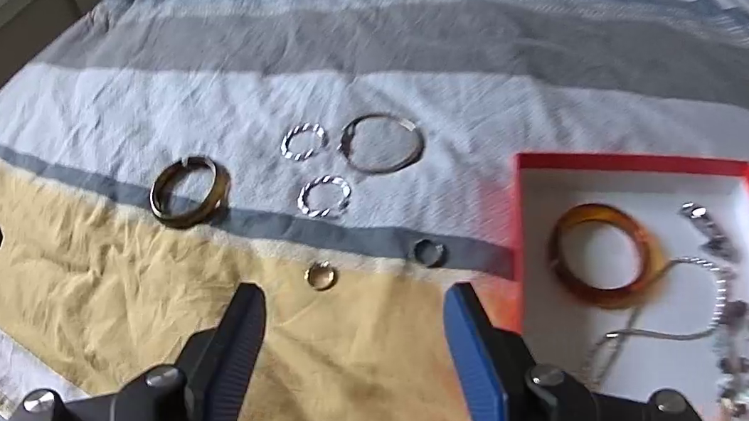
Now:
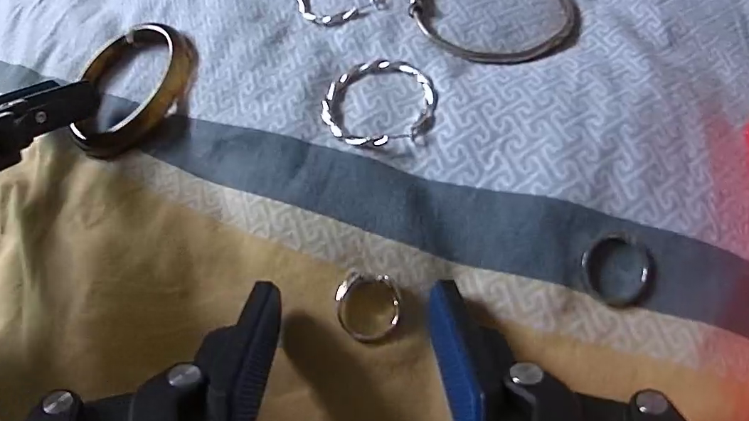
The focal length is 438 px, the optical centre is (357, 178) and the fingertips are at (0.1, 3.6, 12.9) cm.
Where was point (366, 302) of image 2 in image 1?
[318, 274]
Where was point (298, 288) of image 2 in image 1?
[289, 273]
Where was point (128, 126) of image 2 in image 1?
[193, 212]
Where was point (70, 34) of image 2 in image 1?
[133, 155]
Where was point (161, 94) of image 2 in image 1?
[211, 195]
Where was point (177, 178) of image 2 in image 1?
[226, 236]
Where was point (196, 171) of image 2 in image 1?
[236, 232]
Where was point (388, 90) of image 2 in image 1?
[328, 190]
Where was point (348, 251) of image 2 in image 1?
[311, 257]
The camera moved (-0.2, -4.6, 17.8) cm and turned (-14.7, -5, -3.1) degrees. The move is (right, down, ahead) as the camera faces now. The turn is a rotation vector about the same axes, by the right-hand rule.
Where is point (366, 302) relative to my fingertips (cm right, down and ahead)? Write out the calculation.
Same point in image 1: (318, 274)
Lens distortion: small
Corrected for the turn = (318, 274) rotated by (14.7, 5, 3.1) degrees = (355, 159)
Parallax in y = 159 - 302 = -143 px
Pixels from centre = 159 - 178 = -19 px
Depth = (focal length * move down - pixels from centre * move ahead) / parallax = (438 * (-4.6) - (-19) * 17.8) / (-143) = (-2014.8 - (-338.2)) / (-143) = -1676.6 / (-143) = 11.7 cm
Right of the camera = (x - centre x) * depth / focal length = (366 - 357) * 11.7 / 438 = 0.2 cm
Down from the camera = (y - centre y) * depth / focal length = (302 - 178) * 11.7 / 438 = 3.3 cm
Offset = (right, down, depth) - fingertips = (0.2, 3.3, 11.7) - (0.1, 3.6, 12.9) = (0.1, -0.3, -1.2) cm
Between the fingers? yes
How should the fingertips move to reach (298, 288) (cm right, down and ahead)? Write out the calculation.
Same point in image 1: (289, 273)
Lens distortion: small
Corrected for the turn = (289, 273) rotated by (14.7, 5, 3.1) degrees = (327, 156)
Parallax in y = 156 - 288 = -132 px
Pixels from centre = 156 - 178 = -22 px
Depth = (focal length * move down - pixels from centre * move ahead) / parallax = (438 * (-4.6) - (-22) * 17.8) / (-132) = (-2014.8 - (-391.6)) / (-132) = -1623.2 / (-132) = 12.3 cm
Right of the camera = (x - centre x) * depth / focal length = (298 - 357) * 12.3 / 438 = -1.7 cm
Down from the camera = (y - centre y) * depth / focal length = (288 - 178) * 12.3 / 438 = 3.1 cm
Offset = (right, down, depth) - fingertips = (-1.7, 3.1, 12.3) - (0.1, 3.6, 12.9) = (-1.8, -0.5, -0.6) cm
Between the fingers? yes
